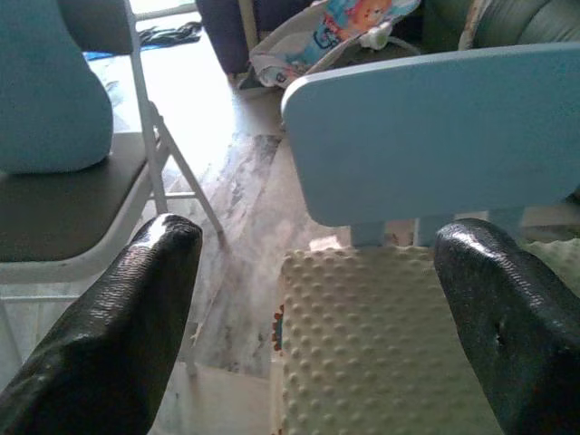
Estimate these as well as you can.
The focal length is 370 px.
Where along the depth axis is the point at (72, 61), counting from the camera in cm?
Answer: 59.9
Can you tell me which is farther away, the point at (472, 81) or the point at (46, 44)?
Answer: point at (46, 44)
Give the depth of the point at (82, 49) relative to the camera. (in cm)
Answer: 63.8
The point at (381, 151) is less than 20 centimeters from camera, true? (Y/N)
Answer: N
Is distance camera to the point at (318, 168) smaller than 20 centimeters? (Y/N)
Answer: N
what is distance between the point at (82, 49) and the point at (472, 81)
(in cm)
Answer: 63.1
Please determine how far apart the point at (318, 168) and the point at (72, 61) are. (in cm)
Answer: 47.7
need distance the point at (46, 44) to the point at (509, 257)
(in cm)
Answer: 71.6
